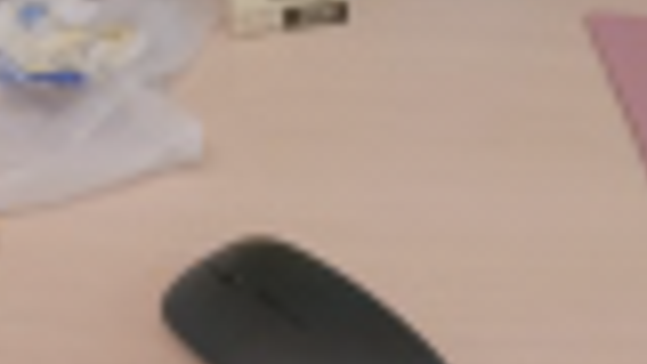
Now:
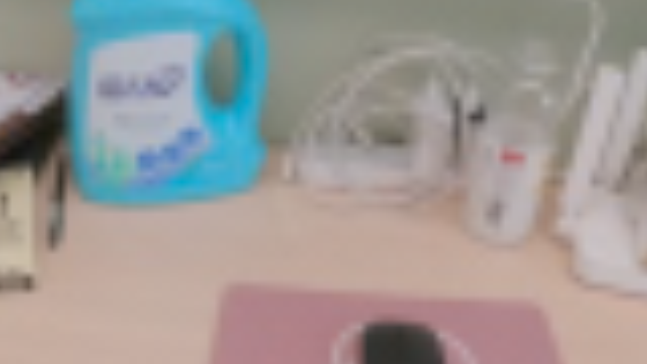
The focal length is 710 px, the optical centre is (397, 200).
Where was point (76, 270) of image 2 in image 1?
[391, 4]
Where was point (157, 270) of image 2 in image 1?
[493, 1]
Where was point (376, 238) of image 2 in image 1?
out of view
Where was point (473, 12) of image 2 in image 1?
out of view
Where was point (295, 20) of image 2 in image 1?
out of view
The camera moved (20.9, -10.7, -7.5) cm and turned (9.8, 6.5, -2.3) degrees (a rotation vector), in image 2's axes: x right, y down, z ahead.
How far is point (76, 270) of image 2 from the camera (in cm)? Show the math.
Match in image 1: (391, 4)
Lens distortion: too large to triangulate
Estimated depth ≈ 53.3 cm
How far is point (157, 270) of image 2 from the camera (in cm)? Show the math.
Match in image 1: (493, 1)
Lens distortion: too large to triangulate
Estimated depth ≈ 55.2 cm
